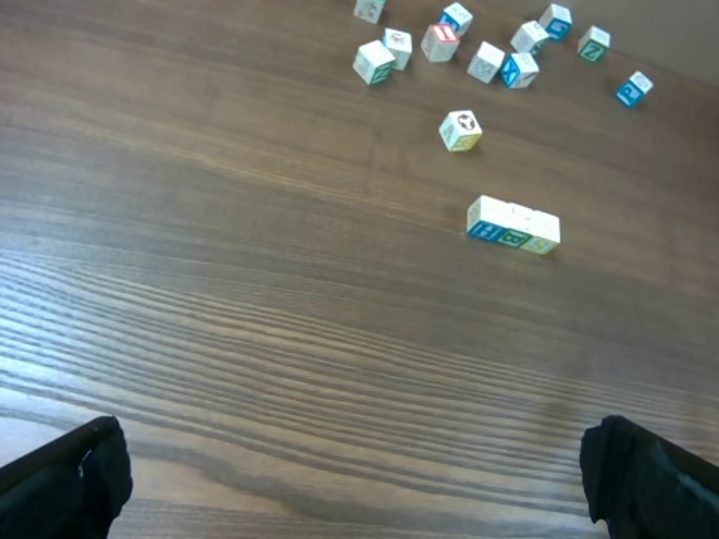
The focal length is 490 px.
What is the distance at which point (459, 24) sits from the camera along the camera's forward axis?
1.928 ft

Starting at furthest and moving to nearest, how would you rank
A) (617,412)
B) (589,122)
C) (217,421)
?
1. (589,122)
2. (617,412)
3. (217,421)

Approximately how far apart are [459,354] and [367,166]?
0.20 m

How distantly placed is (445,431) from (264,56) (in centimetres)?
41.8

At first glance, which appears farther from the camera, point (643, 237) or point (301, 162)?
point (643, 237)

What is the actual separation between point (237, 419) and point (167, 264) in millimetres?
138

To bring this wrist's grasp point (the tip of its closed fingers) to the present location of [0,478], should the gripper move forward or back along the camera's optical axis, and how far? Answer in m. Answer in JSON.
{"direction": "back", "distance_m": 0.027}

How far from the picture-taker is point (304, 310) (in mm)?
413

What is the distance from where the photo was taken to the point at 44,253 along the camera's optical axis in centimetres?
37.5

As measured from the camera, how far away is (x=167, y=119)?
0.45 m

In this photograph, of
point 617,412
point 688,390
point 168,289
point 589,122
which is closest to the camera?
point 168,289

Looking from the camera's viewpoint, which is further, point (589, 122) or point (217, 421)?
point (589, 122)

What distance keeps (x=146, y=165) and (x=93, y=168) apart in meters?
0.04

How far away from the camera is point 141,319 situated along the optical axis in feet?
1.23

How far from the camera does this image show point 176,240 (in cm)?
40.7

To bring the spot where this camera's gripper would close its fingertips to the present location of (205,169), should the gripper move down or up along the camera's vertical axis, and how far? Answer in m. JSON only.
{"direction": "up", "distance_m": 0.124}

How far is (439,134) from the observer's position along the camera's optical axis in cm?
53.9

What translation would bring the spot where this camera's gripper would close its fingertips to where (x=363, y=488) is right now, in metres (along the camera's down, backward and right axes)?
(0.132, -0.272, 0.003)

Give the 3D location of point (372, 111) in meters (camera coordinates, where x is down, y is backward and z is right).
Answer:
(-0.171, -0.526, 0.014)

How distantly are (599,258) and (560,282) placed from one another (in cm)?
6.7

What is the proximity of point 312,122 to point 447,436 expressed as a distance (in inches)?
12.91

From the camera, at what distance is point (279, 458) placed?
360 millimetres

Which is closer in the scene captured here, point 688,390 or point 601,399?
point 601,399

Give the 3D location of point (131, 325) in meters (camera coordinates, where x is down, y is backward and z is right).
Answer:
(0.043, -0.370, -0.174)

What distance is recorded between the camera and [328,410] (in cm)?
38.4

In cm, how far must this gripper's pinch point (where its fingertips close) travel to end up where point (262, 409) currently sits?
29.5

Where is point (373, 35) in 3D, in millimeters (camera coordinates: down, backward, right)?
(-279, -577, 17)
